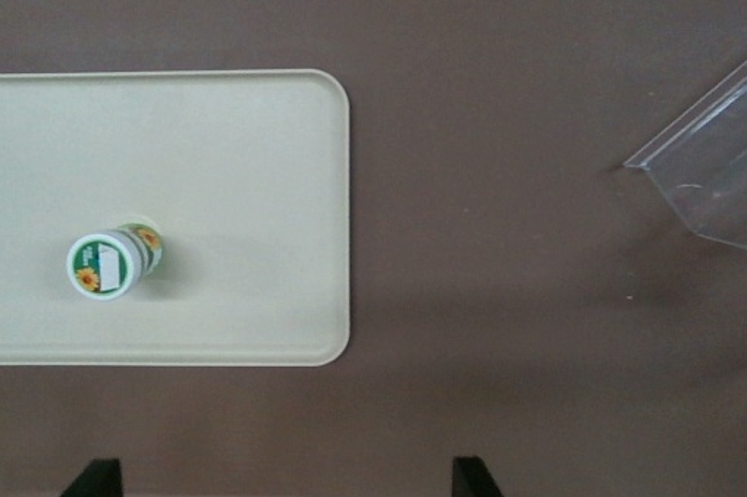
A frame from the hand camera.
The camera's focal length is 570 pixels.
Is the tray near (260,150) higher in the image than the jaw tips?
yes
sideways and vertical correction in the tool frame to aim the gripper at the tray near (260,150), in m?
left: 0.050m, up: 0.112m
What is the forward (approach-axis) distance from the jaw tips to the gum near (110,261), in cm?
29.1cm
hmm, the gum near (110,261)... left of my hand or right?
left
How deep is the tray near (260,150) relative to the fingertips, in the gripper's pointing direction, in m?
0.367m
